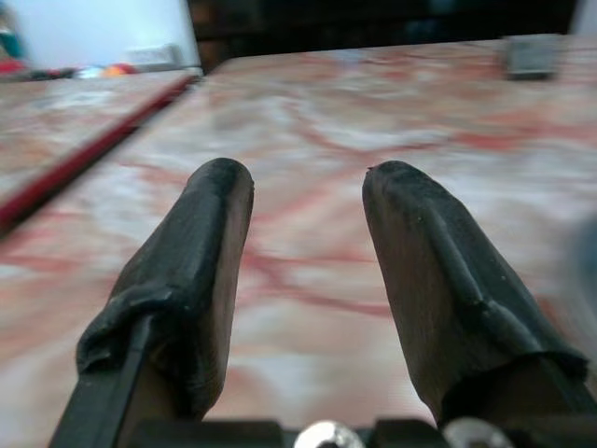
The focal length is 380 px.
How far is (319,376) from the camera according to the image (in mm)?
170

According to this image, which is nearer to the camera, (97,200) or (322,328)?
(322,328)

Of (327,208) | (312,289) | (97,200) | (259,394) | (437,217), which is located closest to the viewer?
(437,217)

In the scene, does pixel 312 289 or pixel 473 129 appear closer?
pixel 312 289

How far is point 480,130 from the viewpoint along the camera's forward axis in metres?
0.374

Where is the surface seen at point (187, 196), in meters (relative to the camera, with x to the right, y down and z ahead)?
(-0.021, -0.004, 0.073)

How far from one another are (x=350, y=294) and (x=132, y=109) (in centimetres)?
65.4

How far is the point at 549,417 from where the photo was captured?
5.4cm

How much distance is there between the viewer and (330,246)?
248 mm

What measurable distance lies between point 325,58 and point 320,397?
0.751 m

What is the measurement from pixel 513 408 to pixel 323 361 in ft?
0.396

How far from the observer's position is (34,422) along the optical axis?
0.564 feet

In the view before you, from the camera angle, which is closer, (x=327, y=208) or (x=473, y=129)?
(x=327, y=208)

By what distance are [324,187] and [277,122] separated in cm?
19.2

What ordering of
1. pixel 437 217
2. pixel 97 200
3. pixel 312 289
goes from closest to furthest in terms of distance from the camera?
1. pixel 437 217
2. pixel 312 289
3. pixel 97 200

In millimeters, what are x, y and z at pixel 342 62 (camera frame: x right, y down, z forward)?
(94, -315, 756)

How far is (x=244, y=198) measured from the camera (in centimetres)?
9.0

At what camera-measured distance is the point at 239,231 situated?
81mm

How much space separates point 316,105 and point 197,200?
469 mm

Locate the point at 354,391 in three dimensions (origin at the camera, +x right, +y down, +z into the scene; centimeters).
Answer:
(2.5, 7.5, 16.1)

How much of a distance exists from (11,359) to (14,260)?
11.6 centimetres

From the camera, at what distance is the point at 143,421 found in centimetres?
5.3

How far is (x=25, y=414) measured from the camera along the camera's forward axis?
0.176 m
